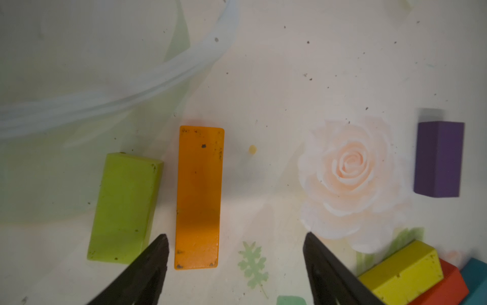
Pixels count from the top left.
Prompt: Quick one: is the yellow block near (410,272) leftward of the tool tip? Write 1 for yes and 0 for no.
Response: 0

Prompt: Given the gripper's current pointing direction, how far ahead of the fingertips is the orange block near (200,167)?
Response: 0.031 m

Prompt: left or right of the gripper, the purple block near (440,136)?
Response: right

Prompt: Compute the x-y correction (end-effector frame, no approach) needed to point the gripper at the orange block near (200,167).
Response: left: 0.025 m, up: 0.027 m

Prompt: Where do I need to move, side to side and up and down, to be pointing at the green block near (131,180)?
Response: left: 0.067 m, up: 0.023 m

Prompt: How far does the hand need to go straight ahead to be even with the yellow block near (410,272)?
Response: 0.024 m

